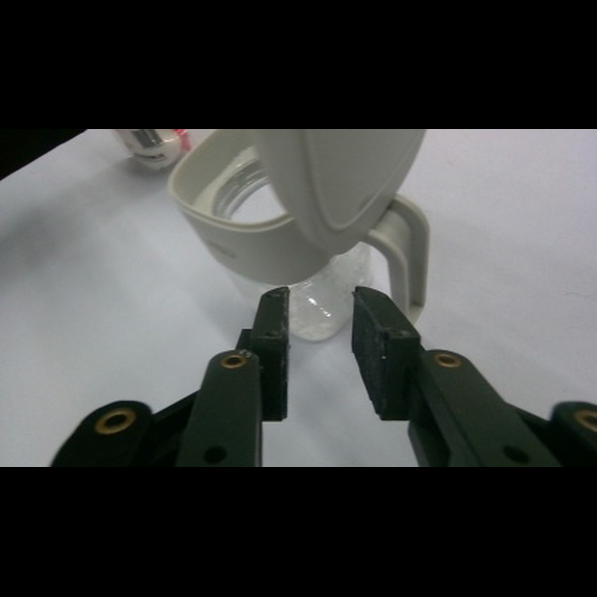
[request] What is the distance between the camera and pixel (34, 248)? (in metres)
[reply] About 0.324 meters.
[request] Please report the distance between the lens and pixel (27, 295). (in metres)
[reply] About 0.287 meters.
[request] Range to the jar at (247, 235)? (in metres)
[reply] About 0.110 meters.
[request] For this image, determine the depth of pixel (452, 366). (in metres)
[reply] About 0.070 meters.
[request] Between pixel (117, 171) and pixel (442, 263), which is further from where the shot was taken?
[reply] Pixel (117, 171).
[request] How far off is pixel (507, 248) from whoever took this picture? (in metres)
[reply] About 0.191 meters.
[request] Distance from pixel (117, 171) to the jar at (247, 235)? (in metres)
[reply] About 0.348 meters.
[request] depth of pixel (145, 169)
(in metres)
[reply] About 0.352 meters.
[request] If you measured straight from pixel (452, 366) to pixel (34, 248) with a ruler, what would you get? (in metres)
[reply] About 0.412 meters.
